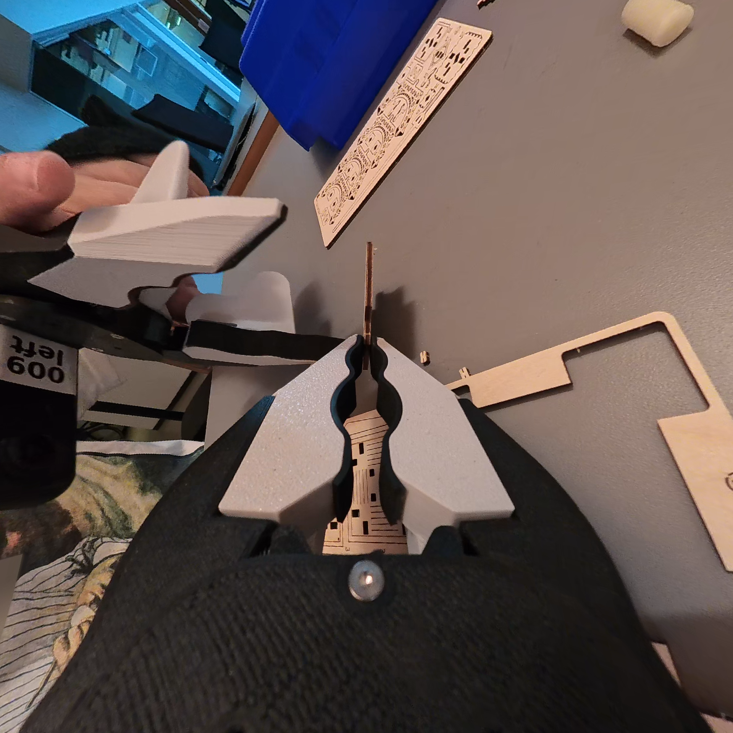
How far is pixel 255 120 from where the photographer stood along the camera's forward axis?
2.111 ft

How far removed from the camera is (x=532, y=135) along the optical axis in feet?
0.46

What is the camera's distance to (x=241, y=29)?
2494mm

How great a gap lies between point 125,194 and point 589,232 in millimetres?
192

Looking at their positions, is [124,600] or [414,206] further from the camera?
[414,206]

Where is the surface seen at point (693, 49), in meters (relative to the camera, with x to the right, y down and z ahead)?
(0.109, -0.106, 0.103)

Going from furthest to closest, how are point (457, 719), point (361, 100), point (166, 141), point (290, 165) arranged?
point (290, 165), point (361, 100), point (166, 141), point (457, 719)

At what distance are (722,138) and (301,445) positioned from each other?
150mm

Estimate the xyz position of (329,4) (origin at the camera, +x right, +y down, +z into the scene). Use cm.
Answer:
(-2.8, -26.9, 22.8)

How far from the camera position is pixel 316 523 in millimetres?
71

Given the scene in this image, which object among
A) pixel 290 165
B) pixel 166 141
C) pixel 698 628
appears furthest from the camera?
pixel 290 165

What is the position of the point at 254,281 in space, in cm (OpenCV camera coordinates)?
(-7.0, -5.4, 19.3)

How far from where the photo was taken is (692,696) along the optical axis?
6.7 cm

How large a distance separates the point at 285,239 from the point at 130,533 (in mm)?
341

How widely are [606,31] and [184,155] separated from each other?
0.18m

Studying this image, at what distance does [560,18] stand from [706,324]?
0.17 metres

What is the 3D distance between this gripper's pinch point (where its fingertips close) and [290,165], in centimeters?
40.2

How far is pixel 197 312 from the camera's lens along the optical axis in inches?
7.10

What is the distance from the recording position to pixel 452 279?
152mm

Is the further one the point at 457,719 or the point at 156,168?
the point at 156,168

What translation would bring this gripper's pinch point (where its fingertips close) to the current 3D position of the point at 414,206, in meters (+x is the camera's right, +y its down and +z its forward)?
(0.030, -0.085, 0.039)

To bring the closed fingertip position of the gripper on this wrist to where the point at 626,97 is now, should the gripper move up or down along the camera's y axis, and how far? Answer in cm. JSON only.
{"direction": "up", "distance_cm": 8.6}

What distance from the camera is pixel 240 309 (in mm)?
185

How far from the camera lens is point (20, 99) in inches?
134.68

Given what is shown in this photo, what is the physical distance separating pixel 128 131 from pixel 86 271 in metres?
0.09

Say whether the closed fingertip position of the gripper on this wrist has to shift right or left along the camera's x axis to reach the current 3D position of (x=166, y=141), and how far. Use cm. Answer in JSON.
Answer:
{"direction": "left", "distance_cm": 9.7}

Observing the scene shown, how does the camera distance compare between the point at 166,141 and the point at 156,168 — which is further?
the point at 166,141
